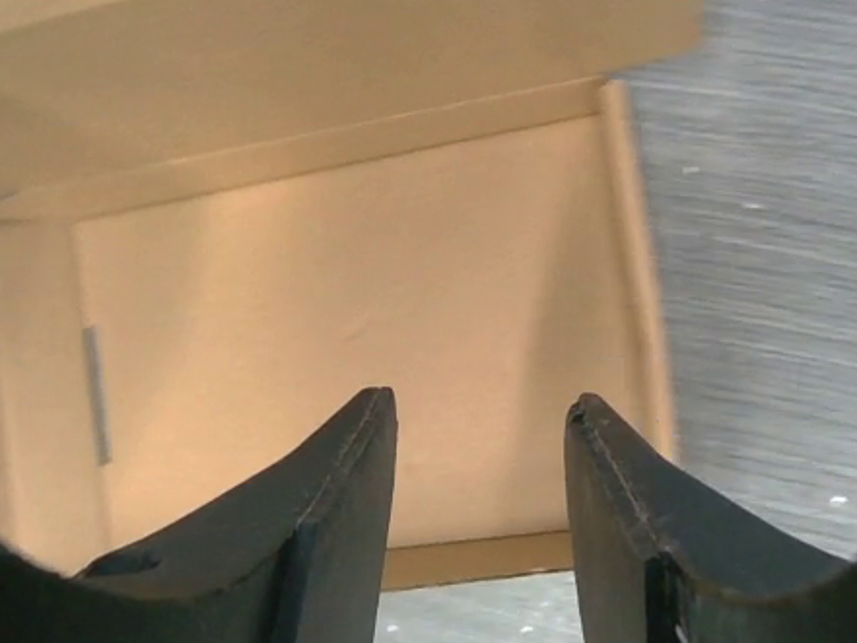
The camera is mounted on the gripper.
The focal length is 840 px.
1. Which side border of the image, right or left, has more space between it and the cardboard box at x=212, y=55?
Right
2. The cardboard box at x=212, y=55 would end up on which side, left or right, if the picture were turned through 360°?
Left
